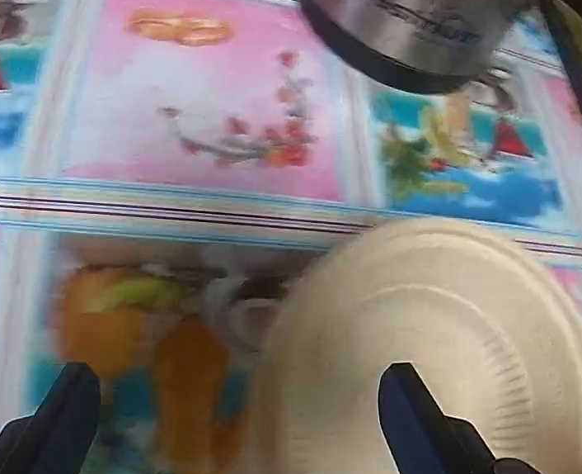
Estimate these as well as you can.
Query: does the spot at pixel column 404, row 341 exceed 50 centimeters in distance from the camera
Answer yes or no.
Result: no
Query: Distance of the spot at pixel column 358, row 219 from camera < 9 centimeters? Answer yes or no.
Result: no
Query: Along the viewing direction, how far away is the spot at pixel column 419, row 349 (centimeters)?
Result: 20.4 centimeters
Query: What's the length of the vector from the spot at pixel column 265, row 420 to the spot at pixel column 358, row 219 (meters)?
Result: 0.109 meters
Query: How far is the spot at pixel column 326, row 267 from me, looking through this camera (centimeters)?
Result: 16.5 centimeters
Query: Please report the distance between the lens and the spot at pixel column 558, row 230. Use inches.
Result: 10.2 inches
